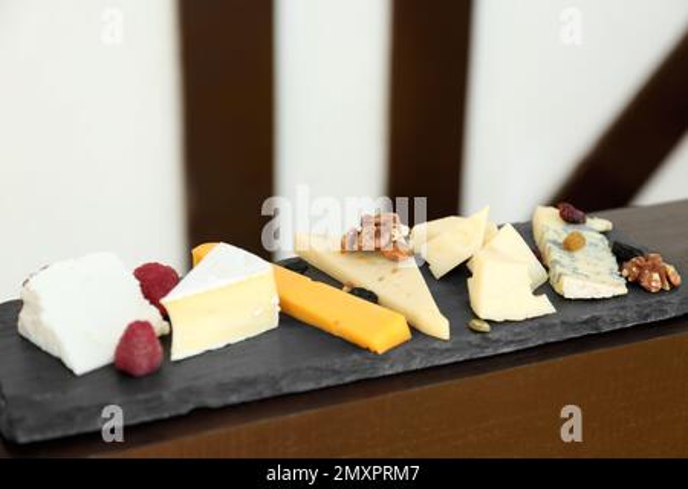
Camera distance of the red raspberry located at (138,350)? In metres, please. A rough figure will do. Its depth is about 0.62m.
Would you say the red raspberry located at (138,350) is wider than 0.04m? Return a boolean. false
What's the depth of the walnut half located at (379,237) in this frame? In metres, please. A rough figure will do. The depth is 0.72m.
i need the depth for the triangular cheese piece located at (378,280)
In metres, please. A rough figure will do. The depth is 0.70m.
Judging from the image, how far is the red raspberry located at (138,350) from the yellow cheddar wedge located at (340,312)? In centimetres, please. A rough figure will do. Best guess: 9cm.
